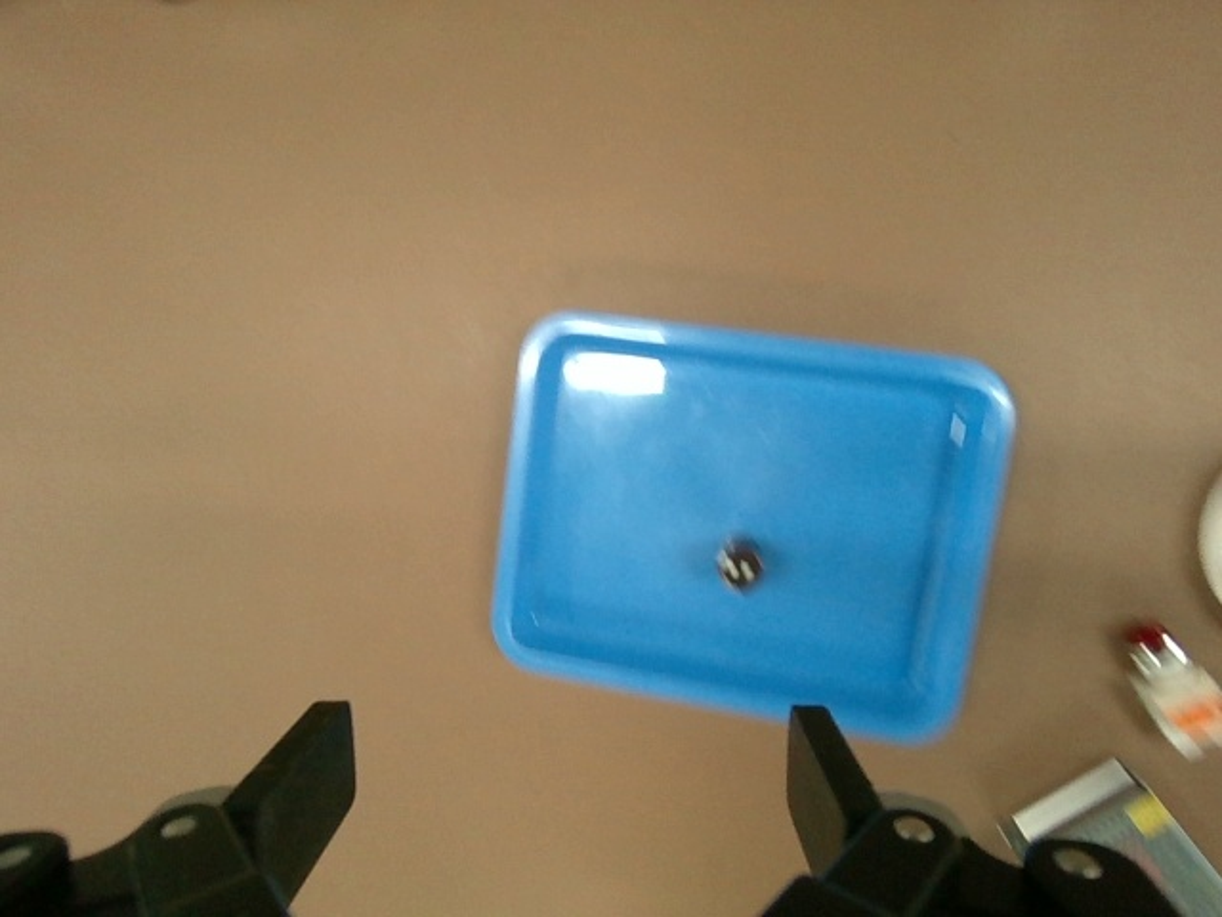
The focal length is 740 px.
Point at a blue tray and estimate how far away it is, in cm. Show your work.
Pixel: (669, 444)
Opposite edges: (505, 496), (988, 556)
Span in the image = √((988 - 505)² + (556 - 496)²) = 487 px
True span ≈ 33.9 cm
Distance from the camera = focal length · true span / span in the image = 740 · 33.9 / 487 = 51.5 cm
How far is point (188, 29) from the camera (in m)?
0.578
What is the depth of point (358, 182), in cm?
56.8
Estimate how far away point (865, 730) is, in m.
0.518
